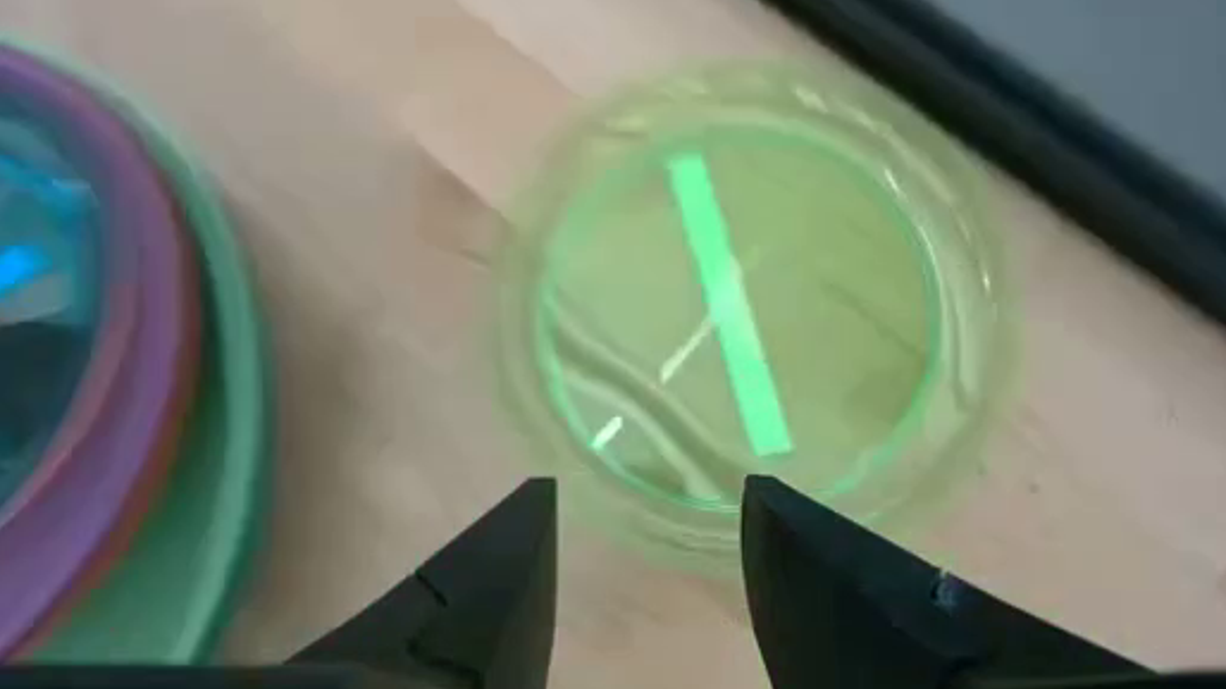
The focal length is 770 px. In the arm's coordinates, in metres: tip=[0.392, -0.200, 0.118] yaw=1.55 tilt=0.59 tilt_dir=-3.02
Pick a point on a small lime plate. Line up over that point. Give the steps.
Small lime plate: at (747, 299)
Going straight down, the gripper lands at: (645, 531)
Offset right in the picture ≈ 0.034 m
Offset up in the picture ≈ 0.071 m
Picture right, in the arm's axes = (cos(yaw), sin(yaw)) = (cos(1.55), sin(1.55)) = (0.021, 1.000)
Picture up, in the arm's axes = (-sin(yaw), cos(yaw)) = (-1.000, 0.021)
Move = offset right × picture right + offset up × picture up = 0.034 × (0.021, 1.000) + 0.071 × (-1.000, 0.021) = (-0.070, 0.035) m
Target = tip + move = (0.392, -0.200) + (-0.070, 0.035) = (0.322, -0.165) m
Length of the move = √((-0.070)² + 0.035²) = 0.078 m
Lined up before the move (within 0.02 m)? 0.078 ≥ 0.02, so no
